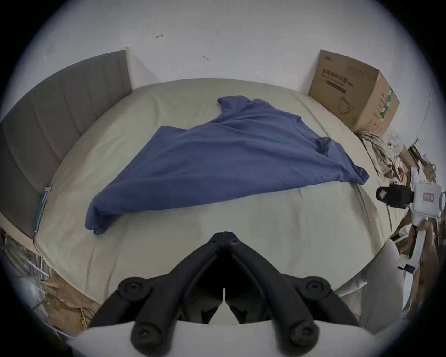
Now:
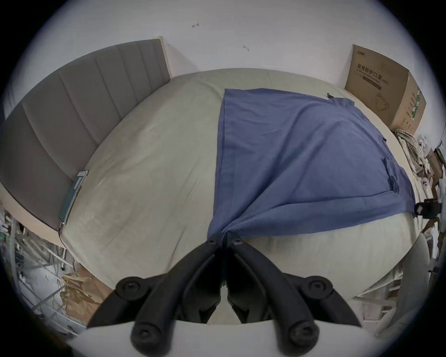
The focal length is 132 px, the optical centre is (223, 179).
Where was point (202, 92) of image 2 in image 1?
[147, 109]
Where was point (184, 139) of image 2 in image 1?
[114, 160]
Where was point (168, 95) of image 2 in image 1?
[121, 111]
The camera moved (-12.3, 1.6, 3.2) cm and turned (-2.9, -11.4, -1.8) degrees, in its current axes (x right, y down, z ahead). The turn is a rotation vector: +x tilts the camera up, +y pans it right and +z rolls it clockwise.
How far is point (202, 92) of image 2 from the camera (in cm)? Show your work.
Same point in image 1: (147, 109)
Lens distortion: too large to triangulate
Depth by eye: about 41.8 cm
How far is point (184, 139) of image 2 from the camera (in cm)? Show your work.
Same point in image 1: (114, 160)
Lens distortion: too large to triangulate
Depth by eye: about 25.2 cm
